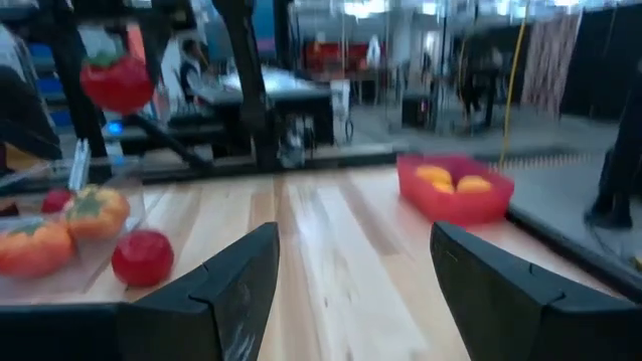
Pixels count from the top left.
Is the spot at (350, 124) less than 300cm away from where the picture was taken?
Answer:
no
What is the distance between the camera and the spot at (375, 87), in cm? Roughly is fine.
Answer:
~492cm
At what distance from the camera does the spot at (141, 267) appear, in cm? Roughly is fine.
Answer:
~37cm
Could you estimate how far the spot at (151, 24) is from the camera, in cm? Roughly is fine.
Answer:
~36cm
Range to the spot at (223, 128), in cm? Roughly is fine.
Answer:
~102cm
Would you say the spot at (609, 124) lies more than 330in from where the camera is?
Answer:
no
